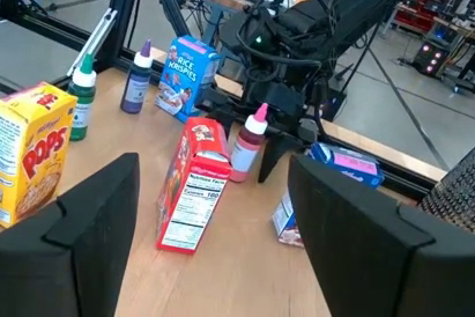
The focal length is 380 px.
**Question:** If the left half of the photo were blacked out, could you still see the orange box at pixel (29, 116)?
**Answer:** No

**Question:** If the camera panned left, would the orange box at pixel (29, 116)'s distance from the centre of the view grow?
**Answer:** No

